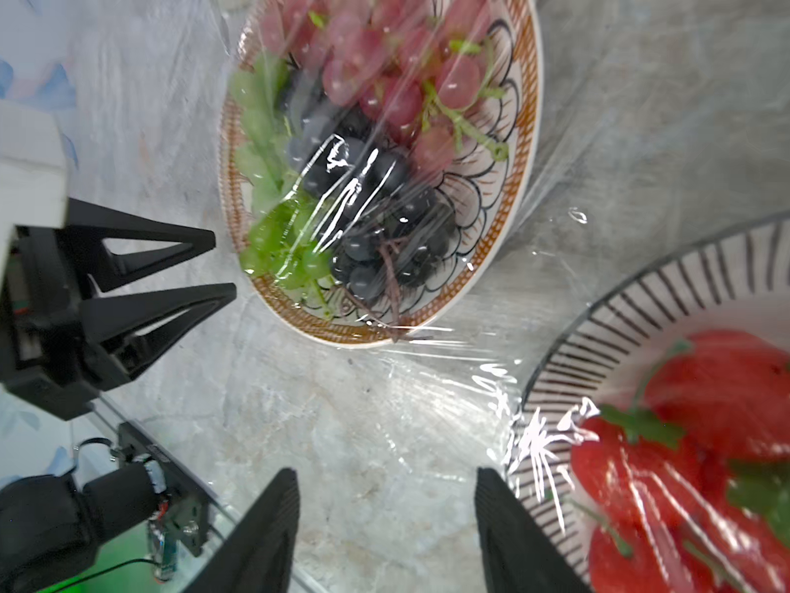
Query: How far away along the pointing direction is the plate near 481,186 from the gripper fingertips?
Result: The plate near 481,186 is 105 mm ahead.
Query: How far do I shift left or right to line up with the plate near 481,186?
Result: Probably 41 mm right.
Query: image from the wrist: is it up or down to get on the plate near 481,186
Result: Direction: up.
